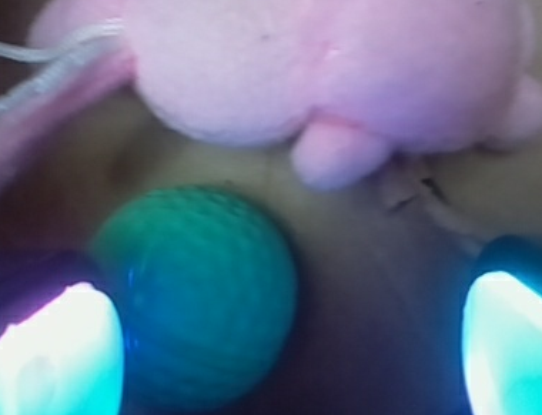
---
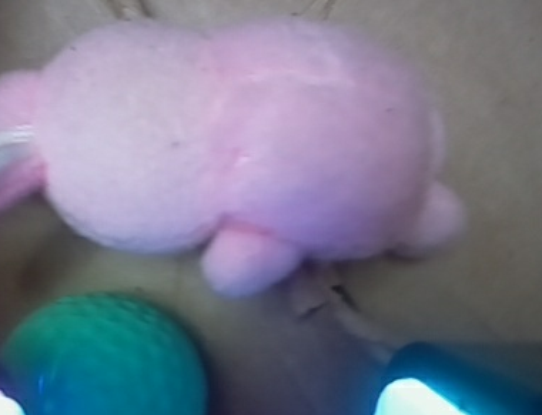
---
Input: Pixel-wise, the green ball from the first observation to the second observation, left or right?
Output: Left
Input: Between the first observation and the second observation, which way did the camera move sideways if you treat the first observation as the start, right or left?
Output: Right
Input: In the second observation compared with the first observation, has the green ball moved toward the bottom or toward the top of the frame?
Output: Toward the bottom
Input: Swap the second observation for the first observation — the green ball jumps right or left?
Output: Right
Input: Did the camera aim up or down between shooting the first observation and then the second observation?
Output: Up
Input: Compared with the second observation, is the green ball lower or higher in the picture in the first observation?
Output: Higher
